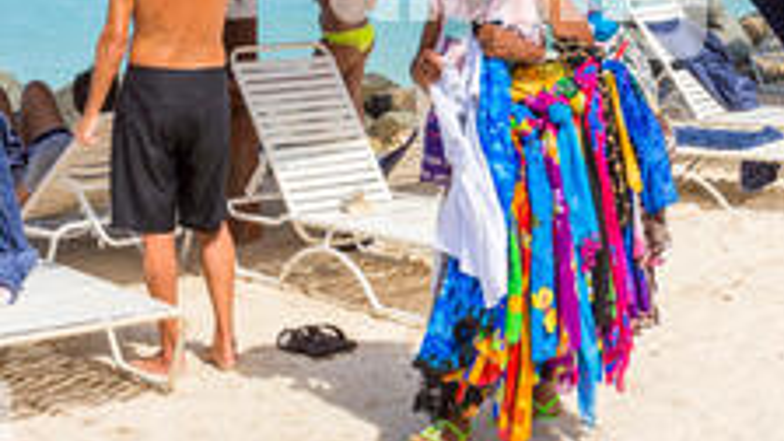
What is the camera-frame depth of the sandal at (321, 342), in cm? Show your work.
Edges: (275, 344), (356, 342)
Physical span parallel to the image plane ≈ 28.2 cm
Span in pixels = sqrt((356 - 275)^2 + (344 - 342)^2) = 81 px
Focal length ≈ 1490 px
Depth = focal length * physical span / span in pixels = 1490 * 28.2 / 81 = 518.7 cm
